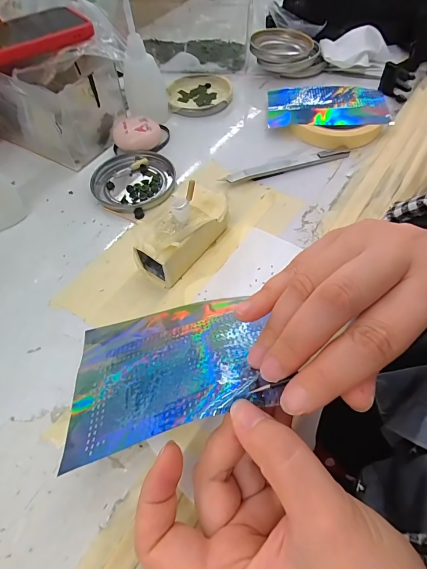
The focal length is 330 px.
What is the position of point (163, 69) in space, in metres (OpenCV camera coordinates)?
(-0.068, -0.292, 0.446)

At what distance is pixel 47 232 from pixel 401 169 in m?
0.326

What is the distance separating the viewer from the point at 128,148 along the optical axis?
1.111ft

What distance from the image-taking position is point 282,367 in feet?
0.469

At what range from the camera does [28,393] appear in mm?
214

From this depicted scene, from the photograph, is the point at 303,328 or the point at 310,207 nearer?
the point at 303,328

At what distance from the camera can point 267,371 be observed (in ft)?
0.485

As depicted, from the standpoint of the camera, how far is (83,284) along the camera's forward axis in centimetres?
26.0

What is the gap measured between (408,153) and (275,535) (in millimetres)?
332

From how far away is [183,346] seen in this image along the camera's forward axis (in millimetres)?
195

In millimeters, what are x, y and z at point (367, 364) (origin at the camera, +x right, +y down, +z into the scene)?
(59, 31, 126)

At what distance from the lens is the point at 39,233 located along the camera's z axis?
0.945 feet

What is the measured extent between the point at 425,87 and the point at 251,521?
472 mm

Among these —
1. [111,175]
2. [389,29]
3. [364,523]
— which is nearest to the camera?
[364,523]

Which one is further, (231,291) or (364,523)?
(231,291)

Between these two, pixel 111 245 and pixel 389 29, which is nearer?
pixel 111 245

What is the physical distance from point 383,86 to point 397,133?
10.2 cm

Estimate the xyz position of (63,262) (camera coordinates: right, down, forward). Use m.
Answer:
(-0.124, -0.018, 0.272)

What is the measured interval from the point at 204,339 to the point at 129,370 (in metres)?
0.048

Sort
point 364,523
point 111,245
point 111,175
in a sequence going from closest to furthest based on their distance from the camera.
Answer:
1. point 364,523
2. point 111,245
3. point 111,175

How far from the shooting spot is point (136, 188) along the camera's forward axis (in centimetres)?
31.4

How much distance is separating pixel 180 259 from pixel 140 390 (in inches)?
3.90

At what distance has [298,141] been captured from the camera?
0.346 meters
